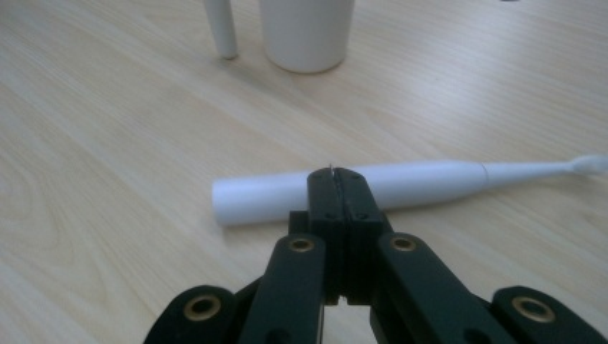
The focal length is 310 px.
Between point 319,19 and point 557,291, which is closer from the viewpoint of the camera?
point 557,291

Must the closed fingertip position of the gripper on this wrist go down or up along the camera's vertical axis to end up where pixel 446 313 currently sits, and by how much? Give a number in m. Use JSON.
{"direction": "down", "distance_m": 0.017}

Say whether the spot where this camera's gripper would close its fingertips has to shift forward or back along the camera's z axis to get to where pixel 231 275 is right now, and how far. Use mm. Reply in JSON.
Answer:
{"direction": "forward", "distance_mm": 47}

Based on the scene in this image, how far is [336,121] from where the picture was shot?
8.79 inches

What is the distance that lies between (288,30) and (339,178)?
0.16 m

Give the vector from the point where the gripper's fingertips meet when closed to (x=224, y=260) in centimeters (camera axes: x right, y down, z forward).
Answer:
(-5.0, 4.0, 5.1)

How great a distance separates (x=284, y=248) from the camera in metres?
0.07

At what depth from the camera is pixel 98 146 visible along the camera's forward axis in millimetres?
207

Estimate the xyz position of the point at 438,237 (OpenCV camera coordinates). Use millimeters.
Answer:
(75, 36, 173)

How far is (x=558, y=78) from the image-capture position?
0.842 ft

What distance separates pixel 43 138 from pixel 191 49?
130mm

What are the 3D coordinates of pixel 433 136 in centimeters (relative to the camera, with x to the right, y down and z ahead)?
(9.0, -2.4, 21.6)

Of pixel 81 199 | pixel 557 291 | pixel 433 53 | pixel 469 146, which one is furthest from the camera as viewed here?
pixel 433 53

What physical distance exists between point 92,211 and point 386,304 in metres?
0.18

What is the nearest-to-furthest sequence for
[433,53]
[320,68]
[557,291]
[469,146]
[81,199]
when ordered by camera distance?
[557,291] → [81,199] → [469,146] → [320,68] → [433,53]

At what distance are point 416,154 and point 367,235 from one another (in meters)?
0.15

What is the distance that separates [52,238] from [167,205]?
6.2 centimetres

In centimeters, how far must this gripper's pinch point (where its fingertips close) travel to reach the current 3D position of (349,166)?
9.1

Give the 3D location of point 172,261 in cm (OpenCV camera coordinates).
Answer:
(-6.9, 4.7, 16.3)

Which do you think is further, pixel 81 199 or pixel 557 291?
pixel 81 199

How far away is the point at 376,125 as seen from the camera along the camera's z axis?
0.22 metres

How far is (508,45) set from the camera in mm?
285

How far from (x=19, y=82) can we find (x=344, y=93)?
255mm

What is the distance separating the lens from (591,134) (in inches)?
8.66

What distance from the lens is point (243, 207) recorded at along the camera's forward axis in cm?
16.2

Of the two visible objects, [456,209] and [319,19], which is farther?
[319,19]

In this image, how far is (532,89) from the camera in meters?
0.25
